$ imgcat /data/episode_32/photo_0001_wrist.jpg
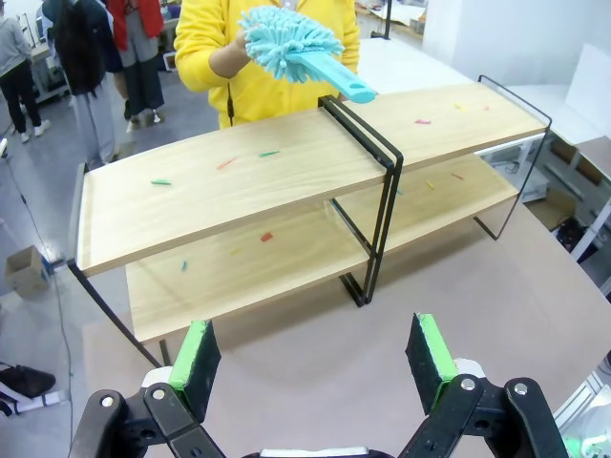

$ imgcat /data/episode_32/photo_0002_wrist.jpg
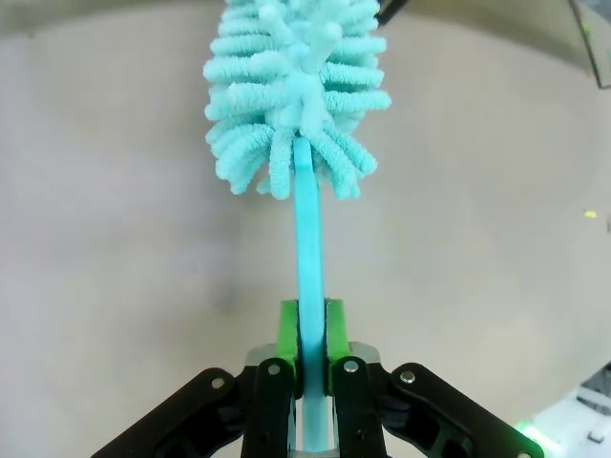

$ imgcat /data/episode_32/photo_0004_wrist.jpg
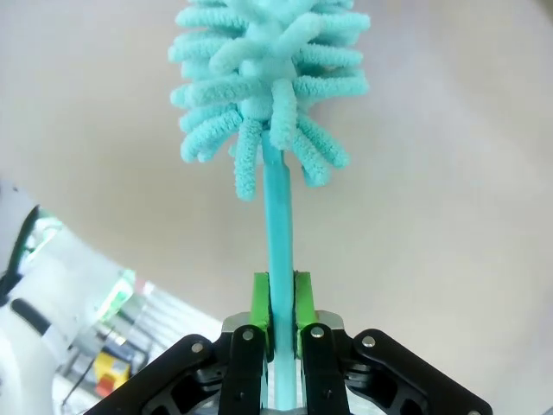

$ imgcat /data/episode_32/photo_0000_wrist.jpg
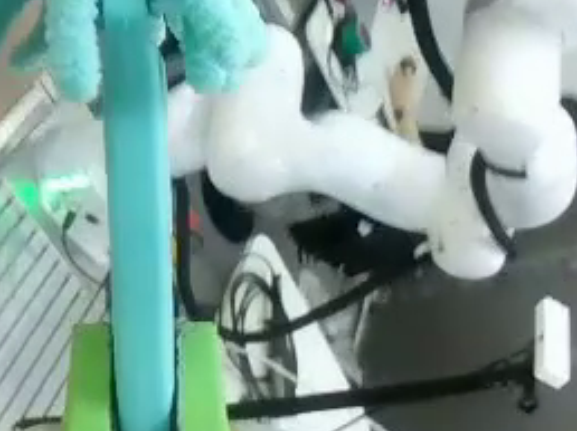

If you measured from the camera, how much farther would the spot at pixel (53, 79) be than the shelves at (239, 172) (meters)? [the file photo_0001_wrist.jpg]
3.10
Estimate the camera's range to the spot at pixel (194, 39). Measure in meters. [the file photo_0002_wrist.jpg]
0.22
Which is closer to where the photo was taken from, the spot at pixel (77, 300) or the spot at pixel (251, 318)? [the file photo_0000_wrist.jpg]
spot at pixel (77, 300)
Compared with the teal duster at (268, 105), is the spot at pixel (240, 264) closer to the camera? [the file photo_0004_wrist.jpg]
no
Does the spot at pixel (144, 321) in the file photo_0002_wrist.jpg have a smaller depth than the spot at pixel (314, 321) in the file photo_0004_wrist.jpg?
no
